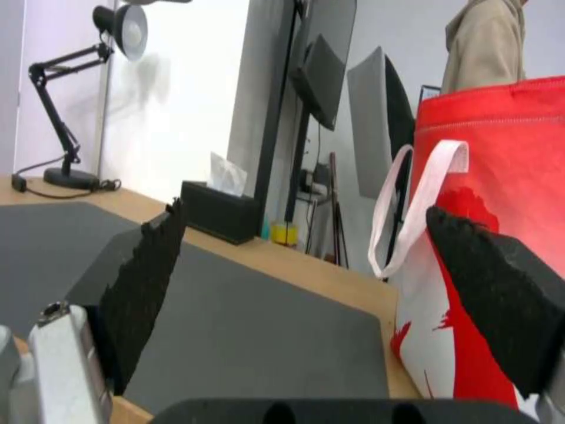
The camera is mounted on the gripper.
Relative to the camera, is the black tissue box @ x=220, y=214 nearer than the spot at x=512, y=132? no
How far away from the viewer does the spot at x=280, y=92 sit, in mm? 1066 mm
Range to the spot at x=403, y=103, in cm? 179 cm
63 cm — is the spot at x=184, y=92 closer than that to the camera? no
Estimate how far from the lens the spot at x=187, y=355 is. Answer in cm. 37 cm
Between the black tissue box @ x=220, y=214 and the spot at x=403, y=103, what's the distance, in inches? 56 in
